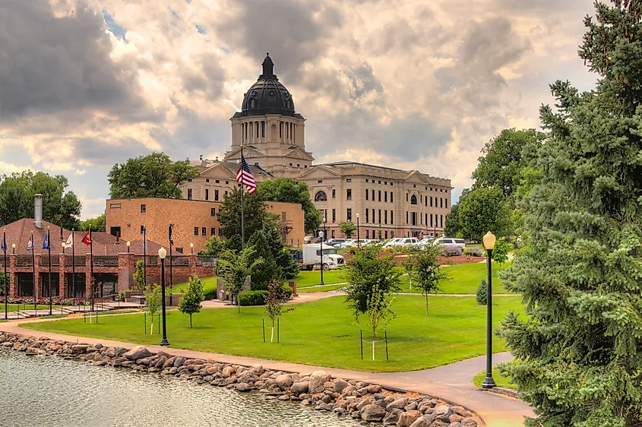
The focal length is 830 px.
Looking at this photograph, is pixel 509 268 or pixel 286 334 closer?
pixel 509 268

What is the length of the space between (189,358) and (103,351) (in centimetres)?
574

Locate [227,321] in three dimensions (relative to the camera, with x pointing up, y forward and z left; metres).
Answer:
(-6.01, 46.50, 5.22)

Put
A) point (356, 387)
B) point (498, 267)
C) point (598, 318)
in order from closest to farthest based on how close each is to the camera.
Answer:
point (598, 318) < point (356, 387) < point (498, 267)

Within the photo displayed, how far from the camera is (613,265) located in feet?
47.5

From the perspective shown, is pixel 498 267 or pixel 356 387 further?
pixel 498 267

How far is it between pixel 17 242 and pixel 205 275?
19030 millimetres

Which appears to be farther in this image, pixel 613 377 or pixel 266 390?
pixel 266 390

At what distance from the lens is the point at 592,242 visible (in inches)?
568

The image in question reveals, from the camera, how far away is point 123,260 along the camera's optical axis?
67125mm

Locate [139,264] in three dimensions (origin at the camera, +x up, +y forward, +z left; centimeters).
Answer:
(-404, 6550, 1429)

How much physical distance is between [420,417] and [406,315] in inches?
905

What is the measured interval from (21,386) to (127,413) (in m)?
7.17

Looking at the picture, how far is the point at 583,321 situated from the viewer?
1490 cm

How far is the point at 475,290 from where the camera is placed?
56.2 meters

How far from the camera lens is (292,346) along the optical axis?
3469 cm

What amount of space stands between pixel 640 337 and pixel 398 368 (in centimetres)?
1441

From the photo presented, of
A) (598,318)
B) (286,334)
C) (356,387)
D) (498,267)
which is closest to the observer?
(598,318)

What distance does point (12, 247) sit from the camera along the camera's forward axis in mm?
72125

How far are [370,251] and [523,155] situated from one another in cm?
1908

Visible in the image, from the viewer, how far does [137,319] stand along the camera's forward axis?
162 ft

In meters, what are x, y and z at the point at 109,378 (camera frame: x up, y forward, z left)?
(-6.32, 31.83, 8.08)

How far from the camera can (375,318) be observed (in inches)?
1231
